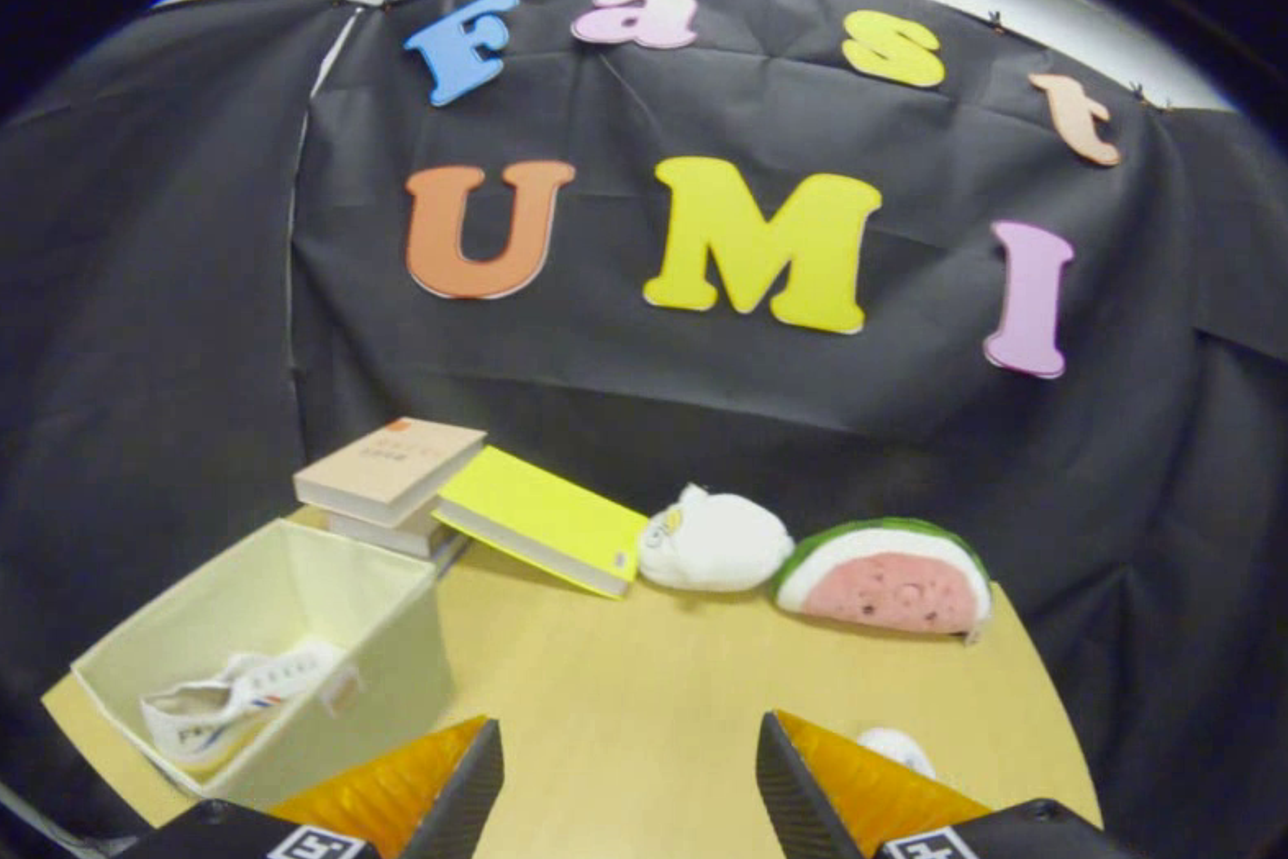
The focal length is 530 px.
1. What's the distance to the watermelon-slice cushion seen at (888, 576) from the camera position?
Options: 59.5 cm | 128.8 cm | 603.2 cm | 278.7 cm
59.5 cm
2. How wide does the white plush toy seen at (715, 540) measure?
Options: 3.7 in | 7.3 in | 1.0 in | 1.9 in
7.3 in
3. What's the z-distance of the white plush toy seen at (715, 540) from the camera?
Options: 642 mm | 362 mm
642 mm
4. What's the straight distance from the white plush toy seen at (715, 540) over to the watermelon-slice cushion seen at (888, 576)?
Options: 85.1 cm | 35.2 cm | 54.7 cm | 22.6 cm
22.6 cm
